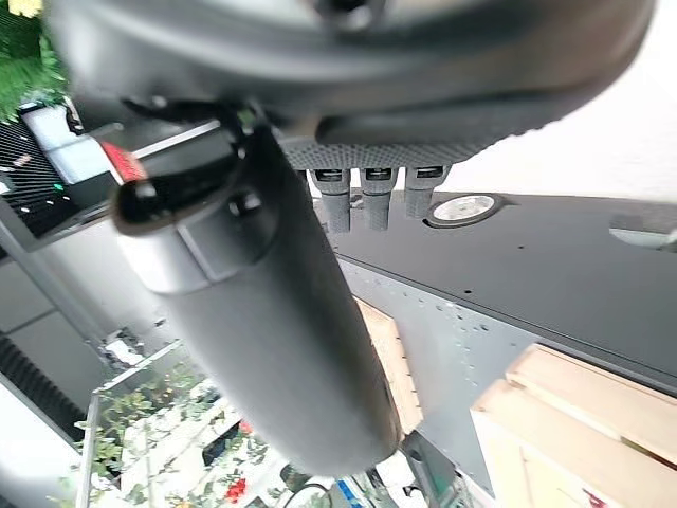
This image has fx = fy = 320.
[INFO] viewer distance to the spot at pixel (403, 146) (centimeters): 7
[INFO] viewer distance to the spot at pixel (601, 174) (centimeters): 60
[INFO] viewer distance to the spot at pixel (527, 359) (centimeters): 41
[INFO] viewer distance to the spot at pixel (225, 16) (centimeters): 4
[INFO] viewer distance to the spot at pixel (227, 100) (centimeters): 5
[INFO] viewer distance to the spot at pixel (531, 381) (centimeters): 39
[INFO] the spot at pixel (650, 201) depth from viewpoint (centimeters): 55
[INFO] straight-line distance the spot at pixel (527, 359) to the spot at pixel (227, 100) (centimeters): 47
